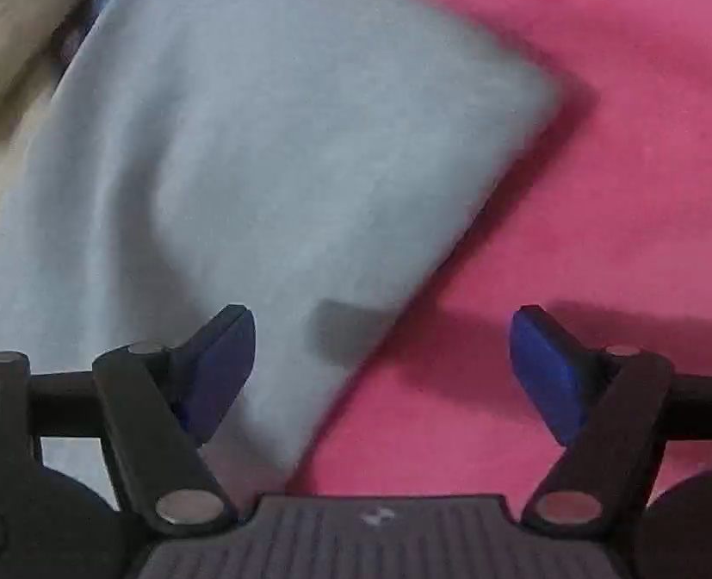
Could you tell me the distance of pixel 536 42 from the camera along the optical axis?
168 millimetres

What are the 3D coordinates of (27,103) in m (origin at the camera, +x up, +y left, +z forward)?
(0.102, 0.194, 0.330)

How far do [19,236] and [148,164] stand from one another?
0.221 ft

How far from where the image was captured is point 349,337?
18.4 centimetres

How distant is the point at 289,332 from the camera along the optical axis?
19.2cm

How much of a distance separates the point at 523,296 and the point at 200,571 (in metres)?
0.125

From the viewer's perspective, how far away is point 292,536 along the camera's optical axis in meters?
0.060

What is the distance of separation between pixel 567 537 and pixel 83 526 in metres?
0.049

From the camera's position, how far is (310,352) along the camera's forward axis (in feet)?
0.620

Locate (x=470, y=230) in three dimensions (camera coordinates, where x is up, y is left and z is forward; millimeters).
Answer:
(16, -31, 175)

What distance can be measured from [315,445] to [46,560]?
0.143 meters

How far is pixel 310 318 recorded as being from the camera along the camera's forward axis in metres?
0.189

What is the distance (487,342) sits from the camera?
0.549ft

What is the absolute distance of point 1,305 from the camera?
0.236 meters

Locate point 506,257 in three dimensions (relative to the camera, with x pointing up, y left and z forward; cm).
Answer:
(0.8, -4.0, 16.8)

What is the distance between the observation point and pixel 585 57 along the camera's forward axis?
16.0cm
